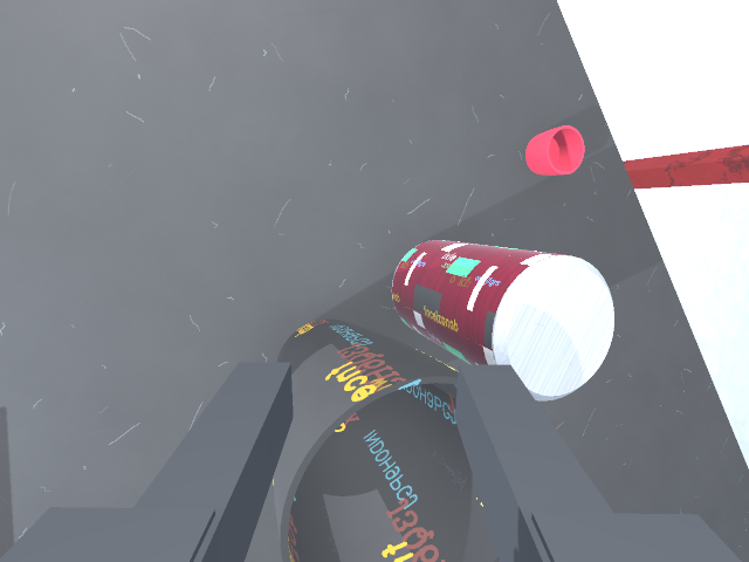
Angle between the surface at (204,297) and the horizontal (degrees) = 0
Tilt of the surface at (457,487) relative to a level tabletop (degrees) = 86
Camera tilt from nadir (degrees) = 21
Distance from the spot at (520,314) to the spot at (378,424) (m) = 0.13
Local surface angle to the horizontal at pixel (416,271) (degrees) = 90
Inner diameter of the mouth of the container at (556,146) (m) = 0.03
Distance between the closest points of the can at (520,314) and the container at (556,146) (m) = 0.08
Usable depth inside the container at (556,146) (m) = 0.02
